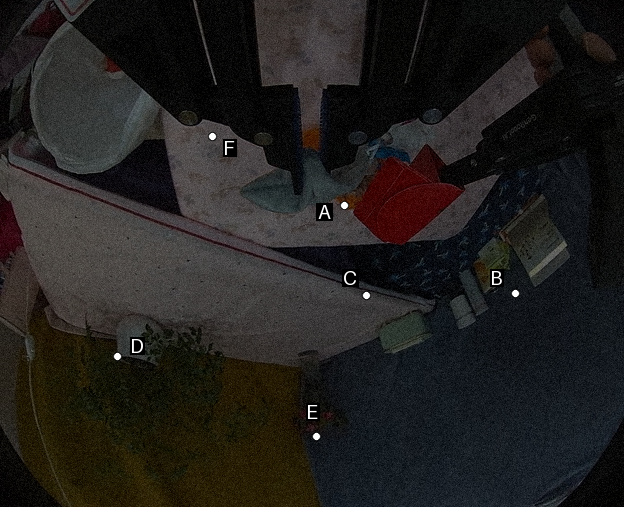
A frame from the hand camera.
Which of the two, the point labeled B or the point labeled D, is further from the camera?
The point labeled B, it's more distant.
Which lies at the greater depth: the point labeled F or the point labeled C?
The point labeled C is the more distant one.
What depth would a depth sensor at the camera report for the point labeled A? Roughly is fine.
Depth: 37 centimetres.
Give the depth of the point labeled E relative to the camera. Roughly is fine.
Approximately 84 centimetres.
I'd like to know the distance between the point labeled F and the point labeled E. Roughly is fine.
Roughly 116 centimetres in a straight line.
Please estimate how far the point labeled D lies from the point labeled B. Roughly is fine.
137 centimetres or so.
